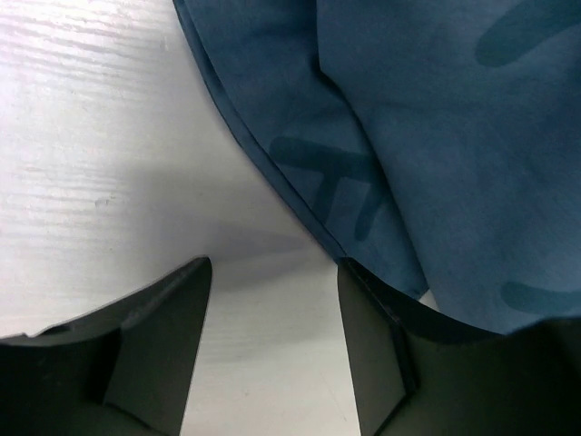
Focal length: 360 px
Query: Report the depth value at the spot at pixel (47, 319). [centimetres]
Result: 14.1
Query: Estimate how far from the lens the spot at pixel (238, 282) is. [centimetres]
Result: 15.6
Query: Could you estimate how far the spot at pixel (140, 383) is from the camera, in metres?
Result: 0.081
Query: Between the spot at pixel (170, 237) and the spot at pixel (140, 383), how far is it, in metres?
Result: 0.069
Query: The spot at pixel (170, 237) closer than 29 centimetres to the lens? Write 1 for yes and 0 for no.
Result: 1
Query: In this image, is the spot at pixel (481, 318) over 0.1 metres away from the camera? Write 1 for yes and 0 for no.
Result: 1
